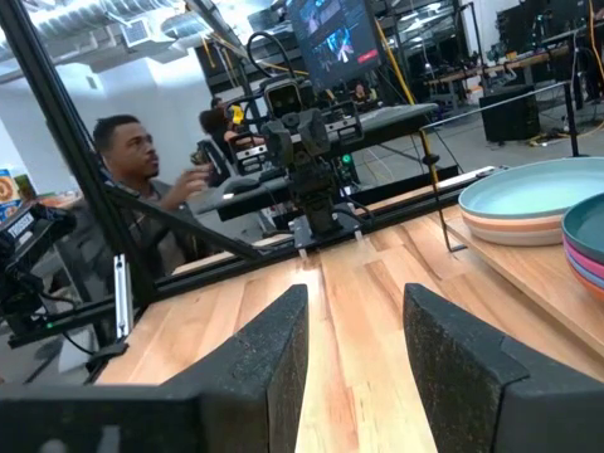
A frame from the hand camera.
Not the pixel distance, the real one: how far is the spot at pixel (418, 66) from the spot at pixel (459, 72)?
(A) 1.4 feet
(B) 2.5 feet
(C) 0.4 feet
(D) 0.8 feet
(A)
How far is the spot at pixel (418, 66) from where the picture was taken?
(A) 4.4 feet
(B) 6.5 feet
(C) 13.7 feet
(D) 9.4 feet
(C)
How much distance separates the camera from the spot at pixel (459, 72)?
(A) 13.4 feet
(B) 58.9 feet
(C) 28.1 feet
(A)
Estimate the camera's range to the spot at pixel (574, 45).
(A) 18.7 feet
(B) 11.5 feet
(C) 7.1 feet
(B)
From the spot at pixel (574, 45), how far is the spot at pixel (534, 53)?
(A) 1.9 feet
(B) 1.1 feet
(B)
